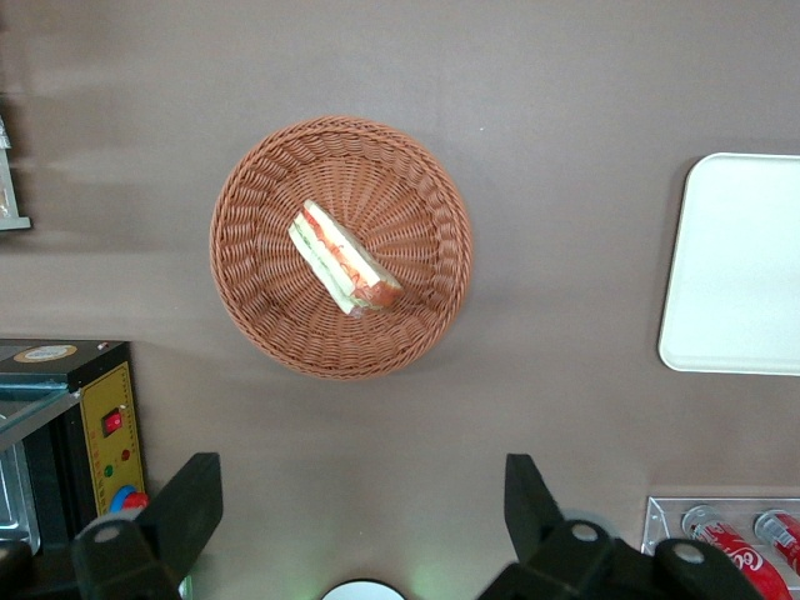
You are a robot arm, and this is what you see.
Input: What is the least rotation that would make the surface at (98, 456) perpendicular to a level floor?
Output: 1 deg
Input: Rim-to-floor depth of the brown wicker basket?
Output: 1.6 inches
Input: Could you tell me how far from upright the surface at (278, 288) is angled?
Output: 90 deg
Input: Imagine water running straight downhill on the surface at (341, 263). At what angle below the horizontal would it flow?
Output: 42 deg
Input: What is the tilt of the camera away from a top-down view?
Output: 13 deg
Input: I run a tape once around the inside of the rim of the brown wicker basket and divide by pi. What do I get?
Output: 10.8 inches
